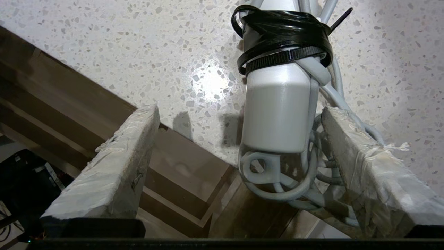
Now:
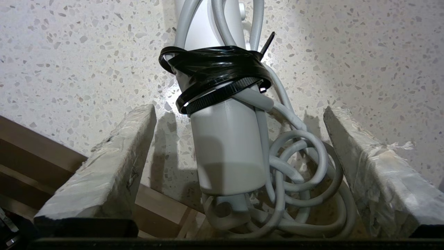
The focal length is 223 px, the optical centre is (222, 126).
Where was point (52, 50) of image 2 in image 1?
[132, 20]
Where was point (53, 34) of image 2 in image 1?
[133, 5]
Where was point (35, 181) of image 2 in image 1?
[81, 149]
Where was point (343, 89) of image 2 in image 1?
[411, 69]
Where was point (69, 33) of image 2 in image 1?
[146, 4]
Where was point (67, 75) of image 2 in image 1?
[142, 43]
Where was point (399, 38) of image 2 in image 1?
out of view
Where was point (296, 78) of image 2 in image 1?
[360, 56]
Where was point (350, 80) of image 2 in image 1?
[419, 59]
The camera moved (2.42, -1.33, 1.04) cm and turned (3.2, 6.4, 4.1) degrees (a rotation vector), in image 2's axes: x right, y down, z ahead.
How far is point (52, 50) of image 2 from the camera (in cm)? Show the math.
Same point in image 1: (132, 20)
Lens distortion: small
With the camera's turn undone = (132, 20) rotated by (-3.2, -6.4, -4.1) degrees = (97, 37)
Disparity in x = 97 - 52 = 45 px
Pixels from centre = 97 - 222 = -125 px
Depth = (focal length * move right - pixels from centre * move ahead) / disparity = (223 * 2.42 - (-125) * 1.04) / 45 = (539.66 - (-130)) / 45 = 669.66 / 45 = 14.9 cm
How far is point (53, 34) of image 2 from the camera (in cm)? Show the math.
Same point in image 1: (133, 5)
Lens distortion: small
With the camera's turn undone = (133, 5) rotated by (-3.2, -6.4, -4.1) degrees = (97, 22)
Disparity in x = 97 - 53 = 44 px
Pixels from centre = 97 - 222 = -125 px
Depth = (focal length * move right - pixels from centre * move ahead) / disparity = (223 * 2.42 - (-125) * 1.04) / 44 = (539.66 - (-130)) / 44 = 669.66 / 44 = 15.2 cm
